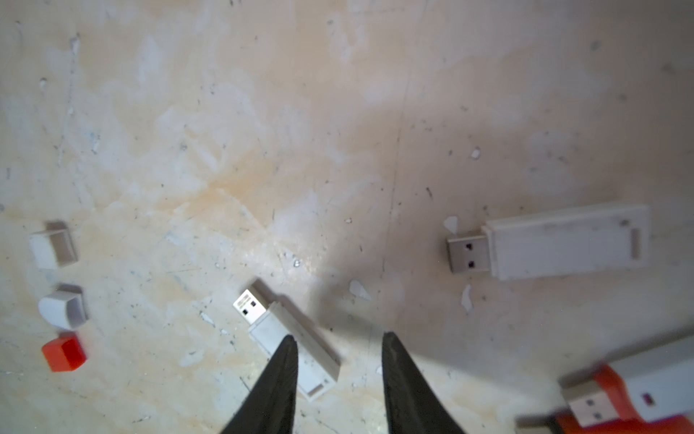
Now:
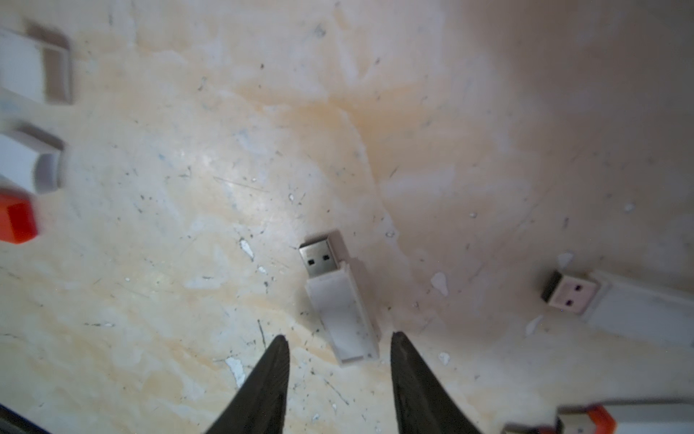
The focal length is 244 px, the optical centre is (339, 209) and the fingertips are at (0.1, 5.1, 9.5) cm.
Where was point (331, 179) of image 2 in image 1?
[236, 240]
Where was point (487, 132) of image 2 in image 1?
[321, 153]
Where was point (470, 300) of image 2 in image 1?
[393, 296]
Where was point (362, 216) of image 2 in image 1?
[270, 258]
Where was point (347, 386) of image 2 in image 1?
[338, 420]
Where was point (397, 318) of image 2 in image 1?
[342, 336]
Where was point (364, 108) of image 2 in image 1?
[231, 180]
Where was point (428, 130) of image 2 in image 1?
[279, 173]
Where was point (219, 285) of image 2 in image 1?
[202, 356]
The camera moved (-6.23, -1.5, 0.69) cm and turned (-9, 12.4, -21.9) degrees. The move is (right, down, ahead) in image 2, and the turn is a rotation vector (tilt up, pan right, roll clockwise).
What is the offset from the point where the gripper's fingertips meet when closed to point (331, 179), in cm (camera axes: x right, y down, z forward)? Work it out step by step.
Match in image 1: (236, 240)
Lens distortion: small
With the camera's turn undone = (236, 240) rotated by (9, -12.4, 21.9) degrees = (169, 147)
Disparity in x = 169 − 331 = -162 px
Pixels from centre = 169 − 339 = -170 px
Depth = (focal length × move right − pixels from centre × move ahead) / disparity = (244 × (-6.23) − (-170) × 0.69) / (-162) = (-1520.12 − (-117.3)) / (-162) = -1402.82 / (-162) = 8.7 cm
Right of the camera = (x − centre x) × depth / focal length = (331 − 339) × 8.7 / 244 = -0.3 cm
Down from the camera = (y − centre y) × depth / focal length = (179 − 209) × 8.7 / 244 = -1.1 cm
Offset = (right, down, depth) − fingertips = (-0.3, -1.1, 8.7) − (0.1, 5.1, 9.5) = (-0.4, -6.2, -0.8) cm
If I closed now, would that point be between the fingertips? no
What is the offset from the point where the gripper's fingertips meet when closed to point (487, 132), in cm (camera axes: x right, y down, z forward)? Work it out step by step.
Match in image 1: (321, 153)
Lens distortion: small
With the camera's turn undone = (321, 153) rotated by (9, -12.4, 21.9) degrees = (297, 96)
Disparity in x = 297 − 487 = -190 px
Pixels from centre = 297 − 339 = -42 px
Depth = (focal length × move right − pixels from centre × move ahead) / disparity = (244 × (-6.23) − (-42) × 0.69) / (-190) = (-1520.12 − (-28.98)) / (-190) = -1491.14 / (-190) = 7.8 cm
Right of the camera ≈ 4.8 cm
Down from the camera ≈ -2.3 cm
Offset = (right, down, depth) − fingertips = (4.8, -2.3, 7.8) − (0.1, 5.1, 9.5) = (4.7, -7.4, -1.7) cm
If I closed now, would that point be between the fingertips? no
